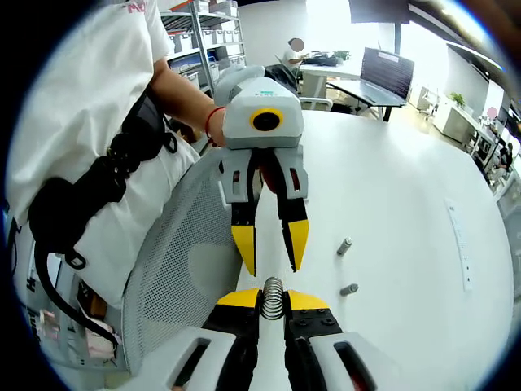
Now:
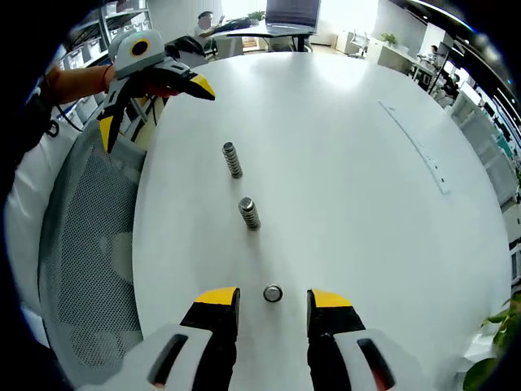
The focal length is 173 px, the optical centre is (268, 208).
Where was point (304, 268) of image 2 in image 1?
[361, 327]
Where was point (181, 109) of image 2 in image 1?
hidden
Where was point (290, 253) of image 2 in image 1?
[357, 317]
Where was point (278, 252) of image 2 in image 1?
[351, 315]
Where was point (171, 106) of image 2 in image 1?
hidden
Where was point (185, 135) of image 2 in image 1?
hidden
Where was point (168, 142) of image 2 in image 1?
hidden
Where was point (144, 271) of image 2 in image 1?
hidden
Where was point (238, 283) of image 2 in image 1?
hidden
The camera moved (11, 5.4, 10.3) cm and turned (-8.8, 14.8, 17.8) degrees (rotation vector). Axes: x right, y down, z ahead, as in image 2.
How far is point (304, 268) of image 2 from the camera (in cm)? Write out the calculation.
Match in image 1: (361, 327)
Lens distortion: too large to triangulate
Depth by eye ≈ 17.8 cm
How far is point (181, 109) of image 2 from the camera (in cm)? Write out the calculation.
Match in image 1: hidden, so can't triangulate
Depth by eye ≈ 31.6 cm
